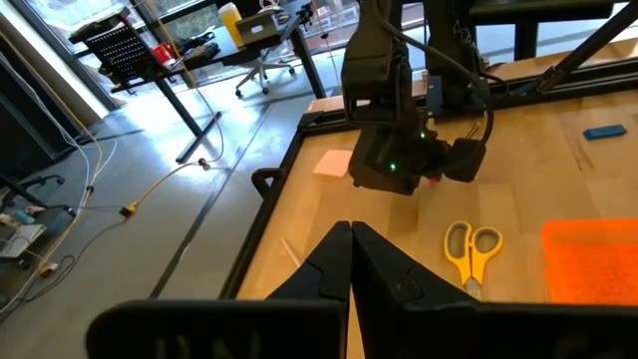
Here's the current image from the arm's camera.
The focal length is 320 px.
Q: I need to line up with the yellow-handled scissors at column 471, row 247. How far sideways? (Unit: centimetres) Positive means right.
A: 19.8
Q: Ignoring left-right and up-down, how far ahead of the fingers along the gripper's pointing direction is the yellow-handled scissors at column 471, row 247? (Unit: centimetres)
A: 29.8
